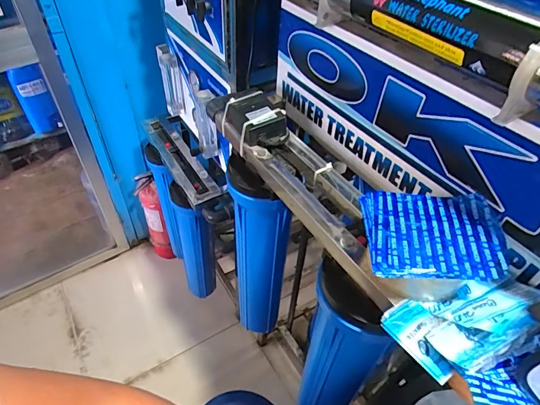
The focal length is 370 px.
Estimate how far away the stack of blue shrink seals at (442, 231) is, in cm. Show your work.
Edges: (365, 234), (505, 238)
Actual size ≈ 13.6 cm
Apparent size = √((505 − 365)² + (238 − 234)²) = 140 px
Depth = focal length × actual size / apparent size = 370 × 13.6 / 140 = 35.9 cm
